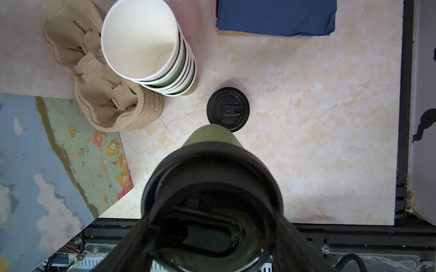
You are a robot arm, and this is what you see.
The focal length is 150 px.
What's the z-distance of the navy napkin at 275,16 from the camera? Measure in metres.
0.274 meters

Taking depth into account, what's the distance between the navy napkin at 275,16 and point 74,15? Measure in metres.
0.350 meters

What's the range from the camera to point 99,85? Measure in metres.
0.272 meters

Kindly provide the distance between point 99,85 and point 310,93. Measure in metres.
0.424 meters

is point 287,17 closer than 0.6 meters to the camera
Yep

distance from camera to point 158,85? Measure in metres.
0.207 meters

